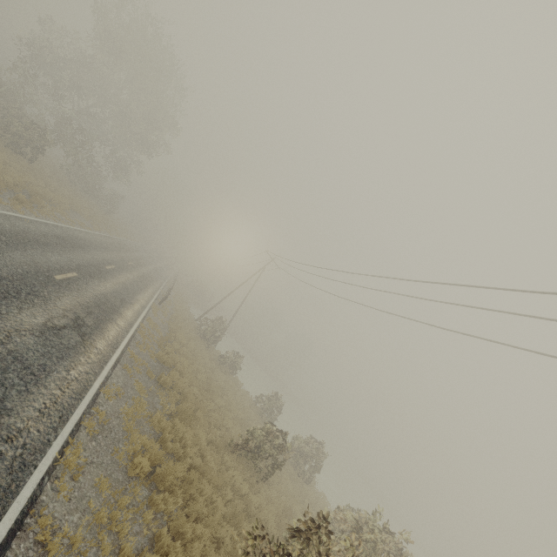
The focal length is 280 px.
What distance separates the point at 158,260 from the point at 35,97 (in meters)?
27.8

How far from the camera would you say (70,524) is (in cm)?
488

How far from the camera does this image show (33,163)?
79.2 ft

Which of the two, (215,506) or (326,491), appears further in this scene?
(326,491)

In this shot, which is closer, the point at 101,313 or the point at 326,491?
the point at 101,313

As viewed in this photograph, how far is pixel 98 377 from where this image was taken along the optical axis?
852 centimetres

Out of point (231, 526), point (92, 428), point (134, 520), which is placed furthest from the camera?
point (231, 526)

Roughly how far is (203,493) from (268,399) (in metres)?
15.7

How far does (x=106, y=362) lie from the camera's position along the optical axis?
9.53m

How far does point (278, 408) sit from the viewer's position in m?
23.1

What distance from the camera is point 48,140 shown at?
72.8 feet

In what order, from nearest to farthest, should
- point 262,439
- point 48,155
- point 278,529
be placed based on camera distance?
point 278,529 → point 262,439 → point 48,155

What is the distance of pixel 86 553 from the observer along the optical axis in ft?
15.3

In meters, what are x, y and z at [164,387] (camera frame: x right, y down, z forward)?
(-5.03, 4.84, 12.34)

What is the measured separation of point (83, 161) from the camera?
31.3 m

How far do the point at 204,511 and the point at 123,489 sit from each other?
269 cm

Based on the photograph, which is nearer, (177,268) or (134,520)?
(134,520)

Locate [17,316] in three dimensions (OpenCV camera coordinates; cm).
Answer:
(-689, 100, 736)

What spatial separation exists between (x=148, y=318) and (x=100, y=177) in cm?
2611

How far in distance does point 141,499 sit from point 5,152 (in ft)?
79.8
